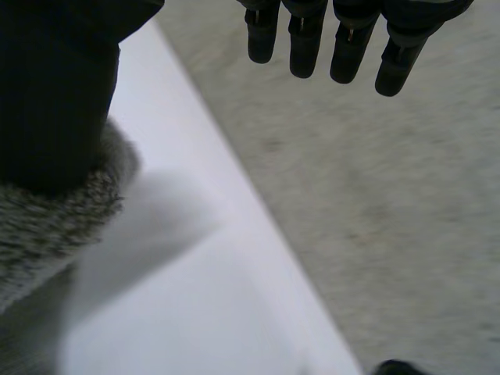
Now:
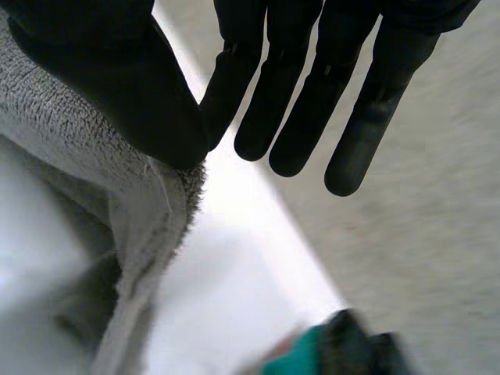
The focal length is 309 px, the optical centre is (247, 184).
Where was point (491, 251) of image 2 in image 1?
out of view
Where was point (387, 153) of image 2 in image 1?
[399, 145]
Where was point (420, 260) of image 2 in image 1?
[435, 275]
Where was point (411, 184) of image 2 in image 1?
[428, 183]
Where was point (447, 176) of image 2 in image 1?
[473, 174]
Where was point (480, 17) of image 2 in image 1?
out of view
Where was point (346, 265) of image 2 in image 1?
[341, 282]
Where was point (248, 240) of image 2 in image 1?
[234, 254]
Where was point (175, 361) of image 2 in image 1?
out of view
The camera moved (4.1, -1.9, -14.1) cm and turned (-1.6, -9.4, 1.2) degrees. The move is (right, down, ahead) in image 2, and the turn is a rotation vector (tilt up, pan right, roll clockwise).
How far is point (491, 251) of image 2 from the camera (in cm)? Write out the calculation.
In image 1: out of view, so can't triangulate
Depth ≈ 47.1 cm
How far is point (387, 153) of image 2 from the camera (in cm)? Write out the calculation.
In image 1: (399, 145)
Lens distortion: small
With the camera's turn undone = (399, 145) rotated by (1.6, 9.4, -1.2) degrees = (468, 128)
Parallax in x = 468 - 387 = 81 px
Pixels from centre = 468 - 247 = 221 px
Depth = (focal length × move right - pixels from centre × move ahead) / parallax = (309 × 4.1 - 221 × (-14.1)) / 81 = (1266.9 - (-3116.1)) / 81 = 4383 / 81 = 54.1 cm
